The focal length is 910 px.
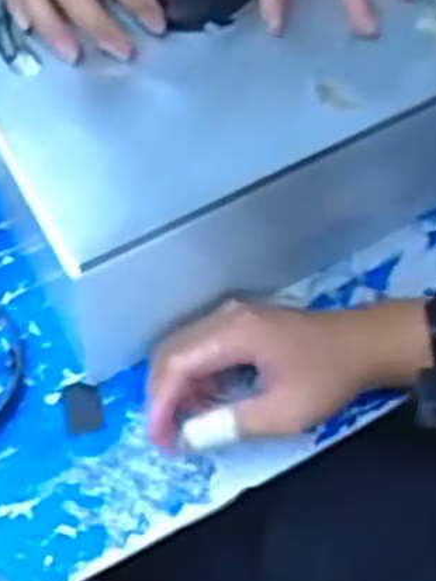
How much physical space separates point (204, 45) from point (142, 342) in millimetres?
207

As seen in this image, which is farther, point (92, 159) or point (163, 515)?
point (163, 515)

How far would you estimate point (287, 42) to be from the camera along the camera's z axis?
0.520 metres

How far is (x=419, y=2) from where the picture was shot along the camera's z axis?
1.755 feet

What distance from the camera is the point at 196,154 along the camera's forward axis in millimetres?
484

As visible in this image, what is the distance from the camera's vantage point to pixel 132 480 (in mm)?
560

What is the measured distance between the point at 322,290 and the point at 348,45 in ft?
0.579

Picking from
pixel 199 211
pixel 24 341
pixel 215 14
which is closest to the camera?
pixel 199 211

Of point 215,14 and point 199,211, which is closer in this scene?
point 199,211

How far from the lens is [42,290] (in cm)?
61.3

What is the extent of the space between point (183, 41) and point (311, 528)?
0.295 metres

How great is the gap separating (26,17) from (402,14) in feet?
0.725

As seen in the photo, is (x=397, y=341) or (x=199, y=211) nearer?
(x=199, y=211)

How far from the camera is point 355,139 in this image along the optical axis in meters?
0.495

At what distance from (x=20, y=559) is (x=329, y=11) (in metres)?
0.366

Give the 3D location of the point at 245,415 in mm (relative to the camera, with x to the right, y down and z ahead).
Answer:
(15, 70, 529)

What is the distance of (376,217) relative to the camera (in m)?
0.651

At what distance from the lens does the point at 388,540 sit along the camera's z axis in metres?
0.549

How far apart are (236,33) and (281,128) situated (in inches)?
3.03

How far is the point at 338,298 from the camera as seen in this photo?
626mm

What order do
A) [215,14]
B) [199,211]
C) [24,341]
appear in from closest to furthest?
[199,211]
[215,14]
[24,341]

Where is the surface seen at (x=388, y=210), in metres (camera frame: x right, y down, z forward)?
(0.121, -0.057, 0.651)

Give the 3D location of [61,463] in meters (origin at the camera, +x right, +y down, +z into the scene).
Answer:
(-0.095, 0.104, 0.561)
